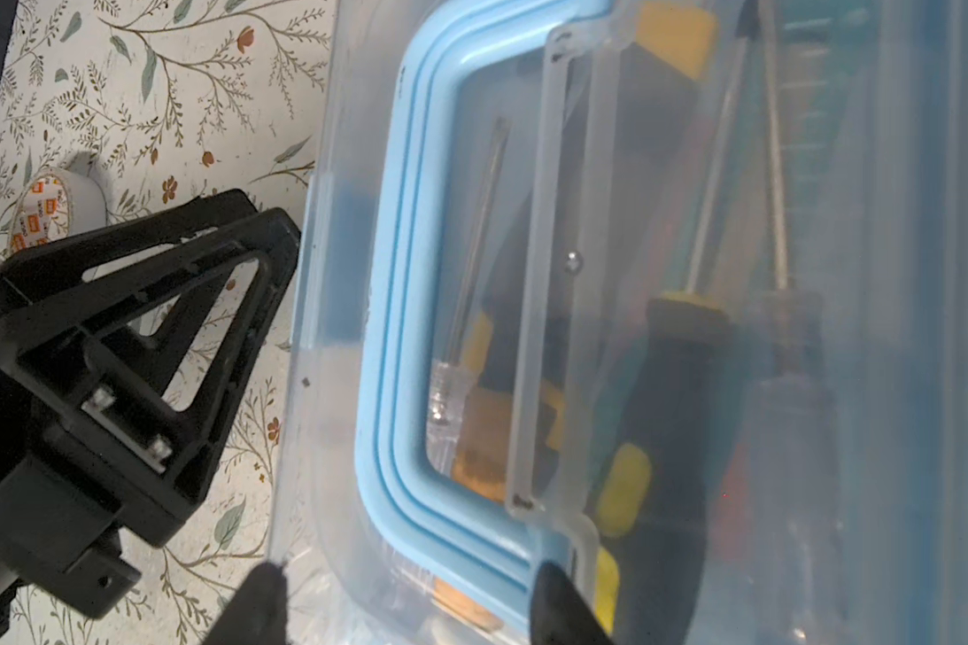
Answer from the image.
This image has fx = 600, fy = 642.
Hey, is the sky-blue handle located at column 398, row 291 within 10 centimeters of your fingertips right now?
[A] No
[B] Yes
[B]
